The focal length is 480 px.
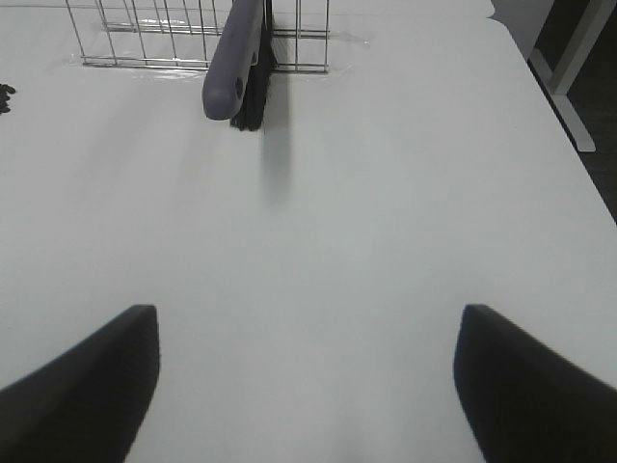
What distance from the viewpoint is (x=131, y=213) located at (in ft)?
1.443

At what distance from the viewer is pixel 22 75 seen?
1.858 ft

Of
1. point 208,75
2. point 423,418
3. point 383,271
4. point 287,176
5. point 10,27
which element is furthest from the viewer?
point 10,27

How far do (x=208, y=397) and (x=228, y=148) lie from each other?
10.15 inches

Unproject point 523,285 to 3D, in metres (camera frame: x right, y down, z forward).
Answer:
(0.178, 0.059, 0.403)

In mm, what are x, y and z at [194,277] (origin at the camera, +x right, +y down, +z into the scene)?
(-94, 51, 397)

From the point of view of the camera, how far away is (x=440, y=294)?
0.394 metres

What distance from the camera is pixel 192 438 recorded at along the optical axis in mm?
317

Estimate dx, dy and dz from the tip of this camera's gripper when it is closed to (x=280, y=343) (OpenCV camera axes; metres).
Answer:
(-0.022, 0.065, 0.241)

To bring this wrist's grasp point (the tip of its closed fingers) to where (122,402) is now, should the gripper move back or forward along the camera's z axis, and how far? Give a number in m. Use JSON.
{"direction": "back", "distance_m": 0.022}

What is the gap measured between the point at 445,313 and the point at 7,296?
344 millimetres

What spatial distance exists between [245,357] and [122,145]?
269 mm

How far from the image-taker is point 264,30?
0.573 meters

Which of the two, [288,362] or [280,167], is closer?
[288,362]

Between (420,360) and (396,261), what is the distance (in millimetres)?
88

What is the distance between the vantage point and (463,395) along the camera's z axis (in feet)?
0.384

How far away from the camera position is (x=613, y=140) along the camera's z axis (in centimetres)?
150.9

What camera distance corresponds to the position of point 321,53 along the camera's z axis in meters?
0.622

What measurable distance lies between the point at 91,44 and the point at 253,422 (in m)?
0.514

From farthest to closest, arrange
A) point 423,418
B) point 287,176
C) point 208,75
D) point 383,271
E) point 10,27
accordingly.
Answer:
point 10,27 > point 287,176 > point 383,271 > point 208,75 > point 423,418

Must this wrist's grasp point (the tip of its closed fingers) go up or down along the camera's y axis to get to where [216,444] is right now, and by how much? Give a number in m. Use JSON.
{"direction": "down", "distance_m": 0.118}

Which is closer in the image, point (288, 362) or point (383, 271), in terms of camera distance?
point (288, 362)

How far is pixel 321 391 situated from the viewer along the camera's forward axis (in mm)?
339

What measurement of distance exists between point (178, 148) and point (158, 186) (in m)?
0.057

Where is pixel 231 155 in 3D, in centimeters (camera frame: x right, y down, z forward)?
(-7.9, -6.1, 49.5)

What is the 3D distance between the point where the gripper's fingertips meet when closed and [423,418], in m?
0.247

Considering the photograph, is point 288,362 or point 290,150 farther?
point 290,150
